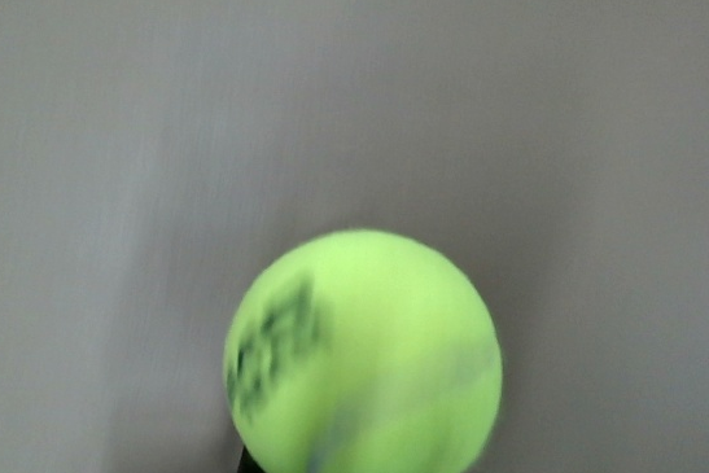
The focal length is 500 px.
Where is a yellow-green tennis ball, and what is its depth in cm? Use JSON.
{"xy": [364, 355], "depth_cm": 10.9}
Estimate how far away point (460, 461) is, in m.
0.117
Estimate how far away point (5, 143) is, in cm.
14.1
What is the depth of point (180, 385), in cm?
14.5
